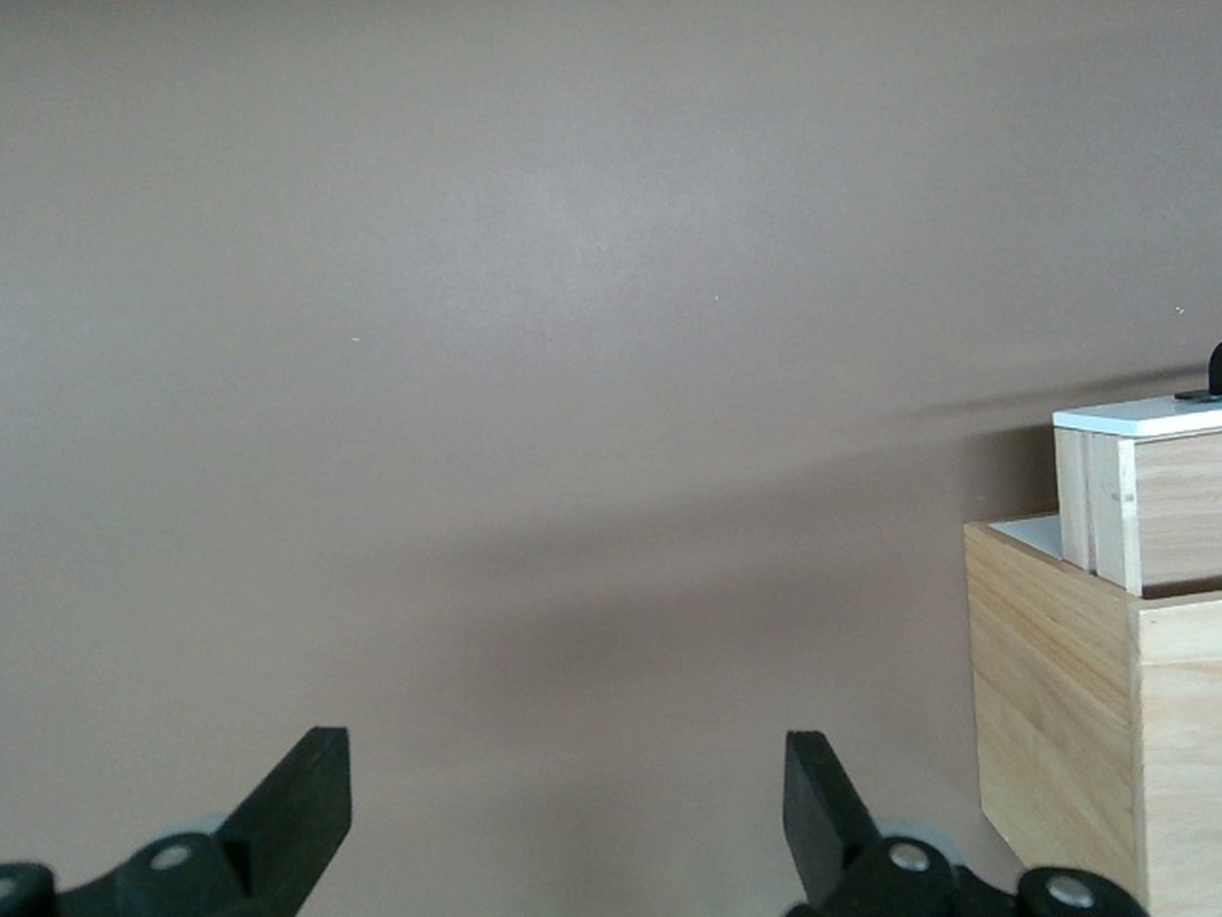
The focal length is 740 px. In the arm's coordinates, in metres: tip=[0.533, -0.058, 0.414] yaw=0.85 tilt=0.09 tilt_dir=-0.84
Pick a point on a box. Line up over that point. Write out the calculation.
Box: at (1138, 463)
Where the gripper would land: (609, 450)
Error right in the image ≈ 0.285 m
Error up in the image ≈ 0.018 m
Image right, in the arm's axes = (cos(yaw), sin(yaw)) = (cos(0.85), sin(0.85)) = (0.660, 0.751)
Image up, in the arm's axes = (-sin(yaw), cos(yaw)) = (-0.751, 0.660)
Move = error right * image right + error up * image up = 0.285 * (0.660, 0.751) + 0.018 * (-0.751, 0.660) = (0.175, 0.226) m
New position = tip + move = (0.533, -0.058) + (0.175, 0.226) = (0.708, 0.168) m
Length of the move = sqrt(0.175^2 + 0.226^2) = 0.286 m
Lined up before moving (within 0.02 m)? 0.286 >= 0.02, so no
